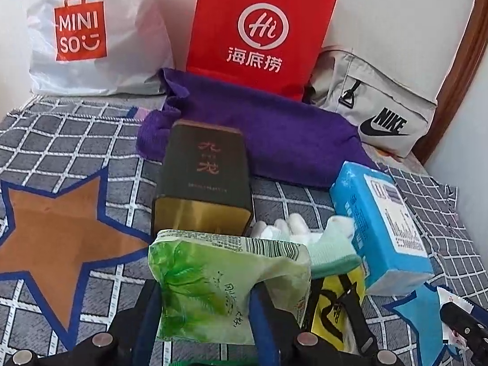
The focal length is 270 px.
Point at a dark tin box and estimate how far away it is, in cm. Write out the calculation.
Location: (204, 180)
Endpoints: (158, 176), (249, 178)
Apparent size = sqrt((249 - 158)^2 + (178 - 176)^2) = 91 px
Real size ≈ 7.7 cm
Depth = focal length * real size / apparent size = 270 * 7.7 / 91 = 22.8 cm
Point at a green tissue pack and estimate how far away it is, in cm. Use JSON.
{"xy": [231, 287], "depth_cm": 11.8}
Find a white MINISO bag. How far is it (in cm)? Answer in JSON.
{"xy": [93, 20], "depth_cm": 27.7}
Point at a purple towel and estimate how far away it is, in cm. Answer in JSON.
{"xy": [266, 132], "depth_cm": 40.8}
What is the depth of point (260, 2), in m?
0.329
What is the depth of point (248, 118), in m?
0.426
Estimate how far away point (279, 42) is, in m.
0.382
